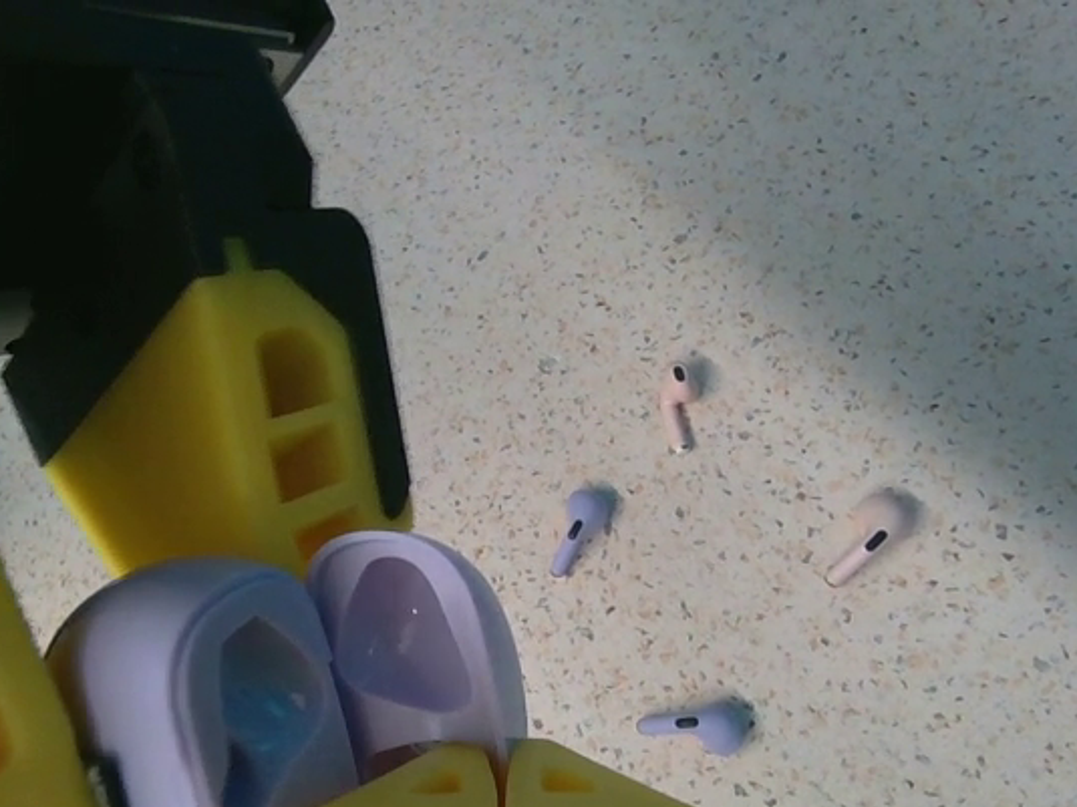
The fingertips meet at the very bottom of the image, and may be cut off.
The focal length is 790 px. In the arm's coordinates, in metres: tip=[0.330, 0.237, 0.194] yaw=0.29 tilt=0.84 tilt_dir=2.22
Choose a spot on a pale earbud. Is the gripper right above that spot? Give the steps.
Pale earbud: at (884, 514)
Spot straight below the gripper: (708, 754)
Offset right in the picture ≈ 0.061 m
Offset up in the picture ≈ 0.072 m
Picture right, in the arm's axes = (cos(yaw), sin(yaw)) = (cos(0.29), sin(0.29)) = (0.958, 0.286)
Picture up, in the arm's axes = (-sin(yaw), cos(yaw)) = (-0.286, 0.958)
Move = offset right × picture right + offset up × picture up = 0.061 × (0.958, 0.286) + 0.072 × (-0.286, 0.958) = (0.038, 0.086) m
New position = tip + move = (0.330, 0.237) + (0.038, 0.086) = (0.368, 0.323) m
Length of the move = √(0.038² + 0.086²) = 0.094 m
Lined up (within 0.02 m)? 0.094 ≥ 0.02, so no
